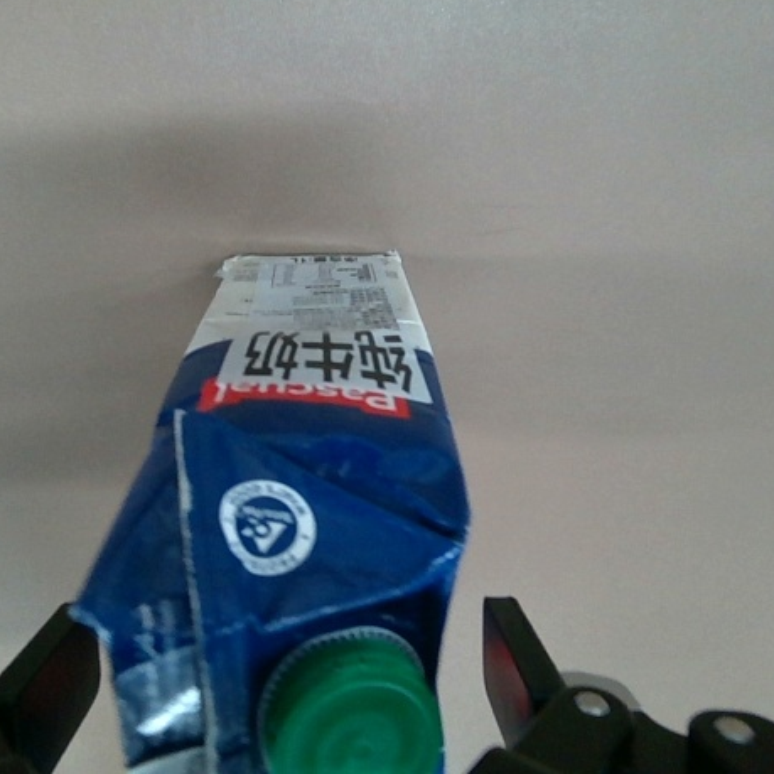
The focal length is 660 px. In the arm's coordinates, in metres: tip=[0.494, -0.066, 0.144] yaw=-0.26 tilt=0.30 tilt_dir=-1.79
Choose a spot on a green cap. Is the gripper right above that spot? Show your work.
Green cap: pixel (348, 707)
Where the gripper would land: (302, 373)
Error right in the image ≈ 0.012 m
Error up in the image ≈ 0.026 m, after correcting for the viewing angle (in raw pixels, the point is below the landing spot)
Image right, in the arm's axes = (cos(yaw), sin(yaw)) = (cos(-0.26), sin(-0.26)) = (0.966, -0.257)
Image up, in the arm's axes = (-sin(yaw), cos(yaw)) = (0.257, 0.966)
Move = error right * image right + error up * image up = 0.012 * (0.966, -0.257) + 0.026 * (0.257, 0.966) = (0.018, 0.022) m
Goal = tip + move = (0.494, -0.066) + (0.018, 0.022) = (0.512, -0.044) m
Length of the move = sqrt(0.018^2 + 0.022^2) = 0.028 m
Lined up (within 0.02 m)? 0.028 >= 0.02, so no
